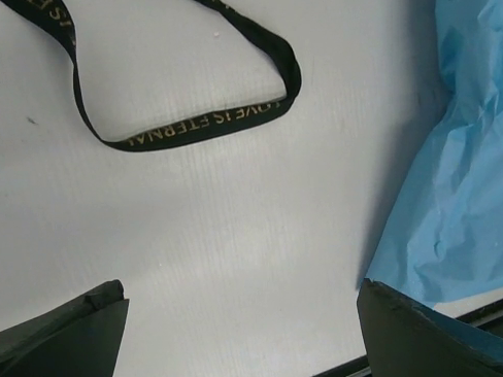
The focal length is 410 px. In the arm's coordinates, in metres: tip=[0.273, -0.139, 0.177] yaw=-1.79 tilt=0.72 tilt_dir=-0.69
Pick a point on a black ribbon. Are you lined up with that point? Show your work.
Black ribbon: pixel (41, 7)
Going straight down, the gripper lands at: (163, 212)
Error right in the image ≈ -0.066 m
Error up in the image ≈ 0.130 m
Image right, in the arm's axes = (cos(yaw), sin(yaw)) = (cos(-1.79), sin(-1.79)) = (-0.217, -0.976)
Image up, in the arm's axes = (-sin(yaw), cos(yaw)) = (0.976, -0.217)
Move = error right · image right + error up · image up = -0.066 · (-0.217, -0.976) + 0.130 · (0.976, -0.217) = (0.141, 0.036) m
Goal = tip + move = (0.273, -0.139) + (0.141, 0.036) = (0.414, -0.103) m
Length of the move = √(0.141² + 0.036²) = 0.146 m
Lined up (within 0.02 m)? 0.146 ≥ 0.02, so no
